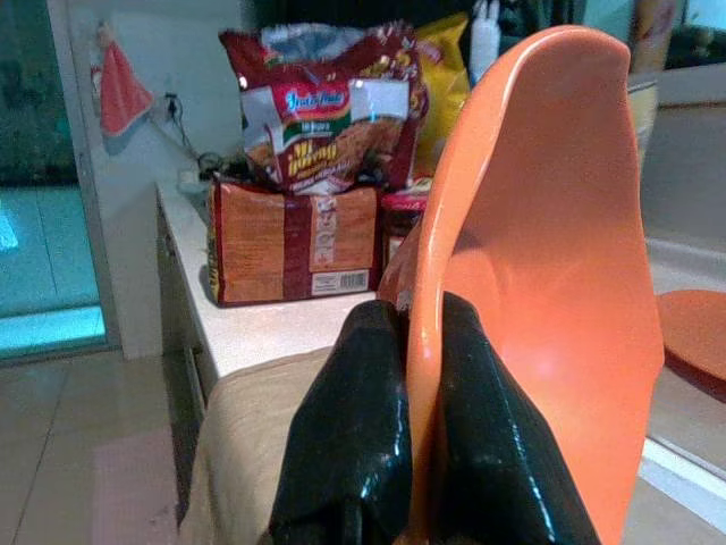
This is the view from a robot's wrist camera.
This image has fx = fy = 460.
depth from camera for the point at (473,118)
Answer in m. 0.084 m
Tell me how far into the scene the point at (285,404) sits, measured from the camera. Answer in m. 0.293 m
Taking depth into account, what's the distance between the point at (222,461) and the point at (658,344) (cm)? 24.1 cm
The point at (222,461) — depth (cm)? 27.0 cm
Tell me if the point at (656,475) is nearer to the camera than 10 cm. No
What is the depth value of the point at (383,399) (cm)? 6.1 cm
